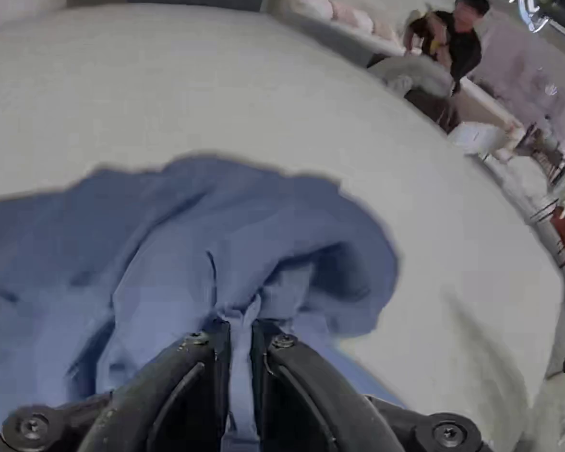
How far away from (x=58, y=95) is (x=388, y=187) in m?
0.429

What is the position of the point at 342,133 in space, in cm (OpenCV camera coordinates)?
(8.7, -12.9, 36.8)

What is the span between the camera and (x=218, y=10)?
862 mm

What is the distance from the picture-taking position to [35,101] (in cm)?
21.5

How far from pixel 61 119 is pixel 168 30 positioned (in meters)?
0.462

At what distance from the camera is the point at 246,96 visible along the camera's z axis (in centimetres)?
35.4

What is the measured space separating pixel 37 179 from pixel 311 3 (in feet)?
9.375

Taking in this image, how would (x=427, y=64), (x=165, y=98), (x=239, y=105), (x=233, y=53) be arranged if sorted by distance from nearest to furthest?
(x=165, y=98)
(x=239, y=105)
(x=233, y=53)
(x=427, y=64)

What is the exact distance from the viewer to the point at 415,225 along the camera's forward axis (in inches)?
11.18

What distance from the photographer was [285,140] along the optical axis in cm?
30.5

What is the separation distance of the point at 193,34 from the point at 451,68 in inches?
57.06

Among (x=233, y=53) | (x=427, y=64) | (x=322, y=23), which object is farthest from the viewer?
(x=322, y=23)

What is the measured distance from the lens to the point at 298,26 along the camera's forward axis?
6.888 ft

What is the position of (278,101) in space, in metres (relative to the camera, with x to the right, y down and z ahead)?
(-0.002, -0.184, 0.375)

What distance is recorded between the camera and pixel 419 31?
1320 millimetres

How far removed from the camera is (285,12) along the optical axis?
85.26 inches

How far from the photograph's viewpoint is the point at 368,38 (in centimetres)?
189.1

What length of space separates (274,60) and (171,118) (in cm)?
36.3

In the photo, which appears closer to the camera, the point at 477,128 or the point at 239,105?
the point at 239,105

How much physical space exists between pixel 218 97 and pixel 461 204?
38.9 cm

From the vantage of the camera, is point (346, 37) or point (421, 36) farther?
point (346, 37)

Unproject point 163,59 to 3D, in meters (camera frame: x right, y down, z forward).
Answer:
(-0.195, -0.283, 0.373)

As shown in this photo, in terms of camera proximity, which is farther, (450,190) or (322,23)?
(322,23)
